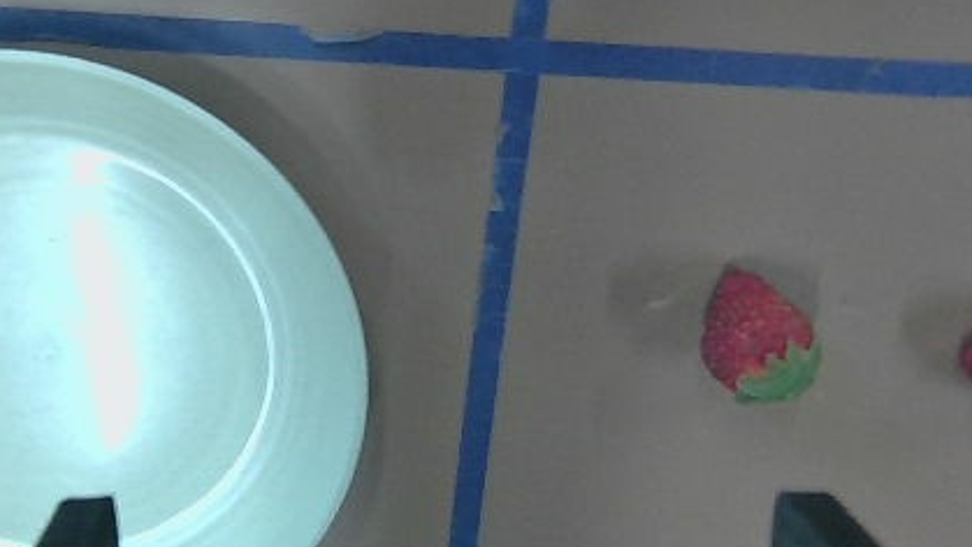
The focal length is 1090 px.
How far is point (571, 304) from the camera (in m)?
0.332
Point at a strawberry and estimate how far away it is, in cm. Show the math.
Pixel: (759, 348)
Endpoints: (712, 298), (804, 389)
Size in the image = sqrt((804 - 712)^2 + (389 - 298)^2) = 129 px
Physical size ≈ 3.6 cm
Depth = focal length * physical size / size in the image = 1090 * 3.6 / 129 = 30.4 cm
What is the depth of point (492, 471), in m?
0.351
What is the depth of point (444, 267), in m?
0.327
